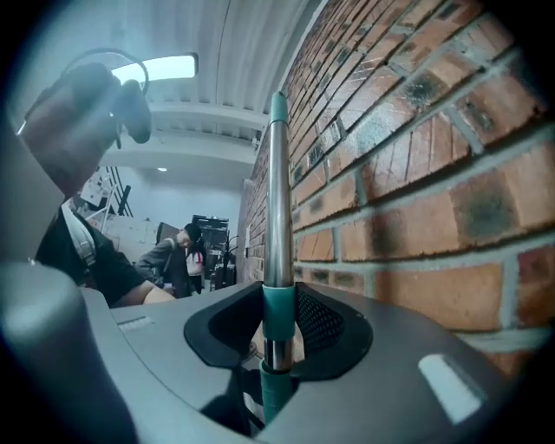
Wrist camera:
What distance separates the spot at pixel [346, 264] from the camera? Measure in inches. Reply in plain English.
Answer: Along the camera's viewing axis, the spot at pixel [346, 264] is 6 inches out.
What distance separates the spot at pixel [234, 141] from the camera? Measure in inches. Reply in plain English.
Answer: Along the camera's viewing axis, the spot at pixel [234, 141] is 63 inches out.
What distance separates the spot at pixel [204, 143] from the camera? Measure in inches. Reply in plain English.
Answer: Along the camera's viewing axis, the spot at pixel [204, 143] is 57 inches out.
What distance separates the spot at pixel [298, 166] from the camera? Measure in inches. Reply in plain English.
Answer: Along the camera's viewing axis, the spot at pixel [298, 166] is 13 inches out.
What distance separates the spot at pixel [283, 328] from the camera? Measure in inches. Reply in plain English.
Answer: Along the camera's viewing axis, the spot at pixel [283, 328] is 3 inches out.
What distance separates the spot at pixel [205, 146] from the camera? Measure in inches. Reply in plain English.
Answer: Along the camera's viewing axis, the spot at pixel [205, 146] is 57 inches out.
